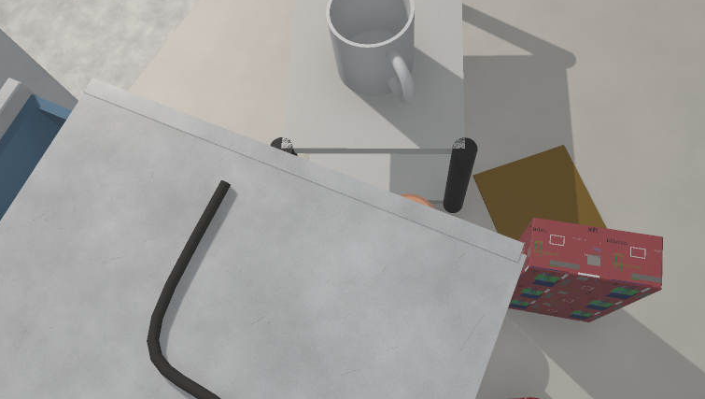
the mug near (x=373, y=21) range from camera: 536 mm
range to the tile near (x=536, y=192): 633 mm
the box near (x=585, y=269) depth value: 425 mm
